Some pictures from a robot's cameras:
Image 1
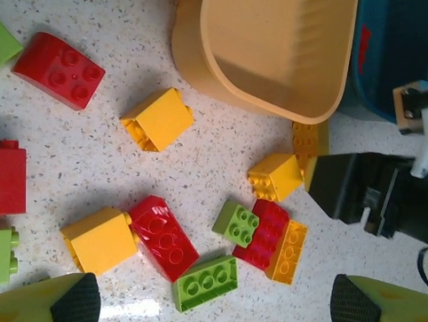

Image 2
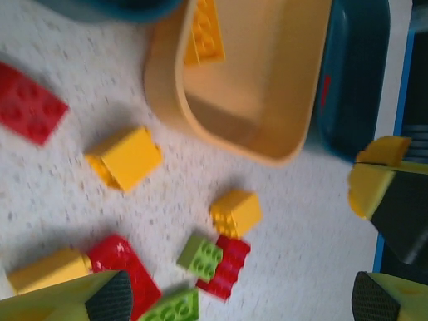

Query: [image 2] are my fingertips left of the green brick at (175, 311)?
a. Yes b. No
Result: b
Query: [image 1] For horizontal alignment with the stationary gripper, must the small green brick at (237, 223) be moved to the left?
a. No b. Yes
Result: b
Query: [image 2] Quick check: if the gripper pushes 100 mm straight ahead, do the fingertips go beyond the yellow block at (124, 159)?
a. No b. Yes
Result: a
